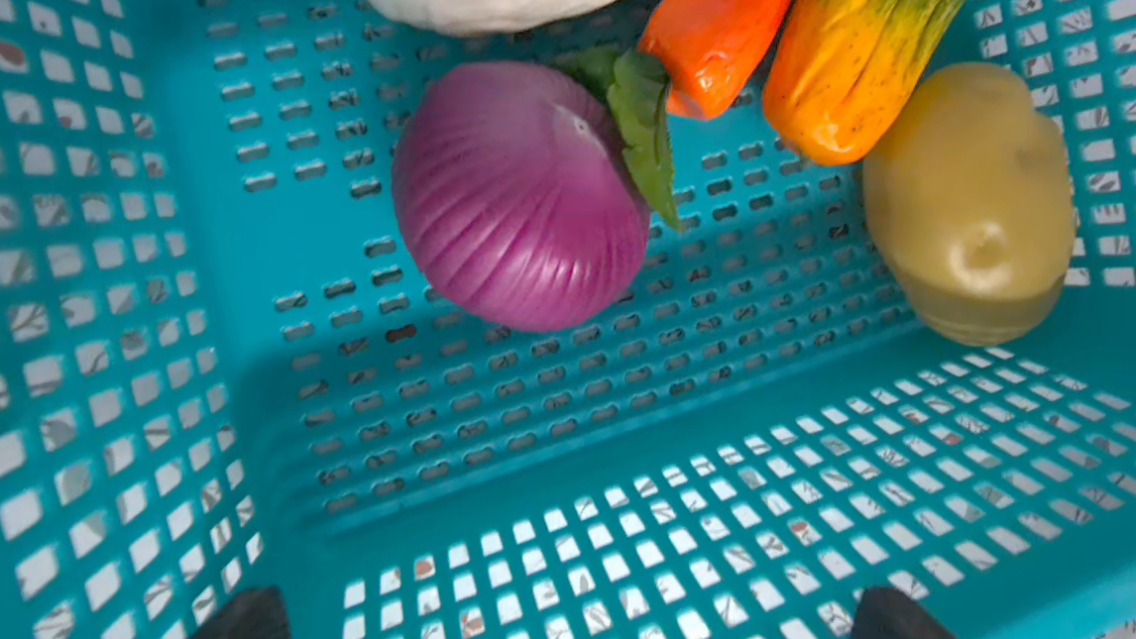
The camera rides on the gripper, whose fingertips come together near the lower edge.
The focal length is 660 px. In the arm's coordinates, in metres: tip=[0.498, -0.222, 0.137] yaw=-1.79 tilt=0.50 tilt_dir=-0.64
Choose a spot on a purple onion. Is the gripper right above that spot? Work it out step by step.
Purple onion: pixel (522, 215)
Where the gripper would land: (475, 402)
Offset right in the picture ≈ 0.007 m
Offset up in the picture ≈ 0.058 m
Picture right, in the arm's axes = (cos(yaw), sin(yaw)) = (cos(-1.79), sin(-1.79)) = (-0.217, -0.976)
Picture up, in the arm's axes = (-sin(yaw), cos(yaw)) = (0.976, -0.217)
Move = offset right × picture right + offset up × picture up = 0.007 × (-0.217, -0.976) + 0.058 × (0.976, -0.217) = (0.055, -0.019) m
Target = tip + move = (0.498, -0.222) + (0.055, -0.019) = (0.553, -0.241) m
Length of the move = √(0.055² + (-0.019)²) = 0.058 m
Lined up (within 0.02 m)? 0.058 ≥ 0.02, so no
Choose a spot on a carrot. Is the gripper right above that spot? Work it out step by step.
Carrot: pixel (715, 25)
Where the gripper would land: (475, 402)
Offset right in the picture ≈ 0.070 m
Offset up in the picture ≈ 0.114 m
Picture right, in the arm's axes = (cos(yaw), sin(yaw)) = (cos(-1.79), sin(-1.79)) = (-0.217, -0.976)
Picture up, in the arm's axes = (-sin(yaw), cos(yaw)) = (0.976, -0.217)
Move = offset right × picture right + offset up × picture up = 0.070 × (-0.217, -0.976) + 0.114 × (0.976, -0.217) = (0.096, -0.093) m
Target = tip + move = (0.498, -0.222) + (0.096, -0.093) = (0.594, -0.315) m
Length of the move = √(0.096² + (-0.093)²) = 0.134 m
Lined up (within 0.02 m)? 0.134 ≥ 0.02, so no
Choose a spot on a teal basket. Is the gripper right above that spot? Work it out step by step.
Teal basket: pixel (47, 87)
Where the gripper would land: (475, 402)
Offset right in the picture ≈ -0.102 m
Offset up in the picture ≈ 0.085 m
Picture right, in the arm's axes = (cos(yaw), sin(yaw)) = (cos(-1.79), sin(-1.79)) = (-0.217, -0.976)
Picture up, in the arm's axes = (-sin(yaw), cos(yaw)) = (0.976, -0.217)
Move = offset right × picture right + offset up × picture up = -0.102 × (-0.217, -0.976) + 0.085 × (0.976, -0.217) = (0.105, 0.081) m
Target = tip + move = (0.498, -0.222) + (0.105, 0.081) = (0.603, -0.141) m
Length of the move = √(0.105² + 0.081²) = 0.133 m
Lined up (within 0.02 m)? 0.133 ≥ 0.02, so no
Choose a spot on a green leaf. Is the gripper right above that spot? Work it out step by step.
Green leaf: pixel (641, 87)
Where the gripper would land: (475, 402)
Offset right in the picture ≈ 0.047 m
Offset up in the picture ≈ 0.094 m
Picture right, in the arm's axes = (cos(yaw), sin(yaw)) = (cos(-1.79), sin(-1.79)) = (-0.217, -0.976)
Picture up, in the arm's axes = (-sin(yaw), cos(yaw)) = (0.976, -0.217)
Move = offset right × picture right + offset up × picture up = 0.047 × (-0.217, -0.976) + 0.094 × (0.976, -0.217) = (0.082, -0.066) m
Target = tip + move = (0.498, -0.222) + (0.082, -0.066) = (0.580, -0.288) m
Length of the move = √(0.082² + (-0.066)²) = 0.105 m
Lined up (within 0.02 m)? 0.105 ≥ 0.02, so no
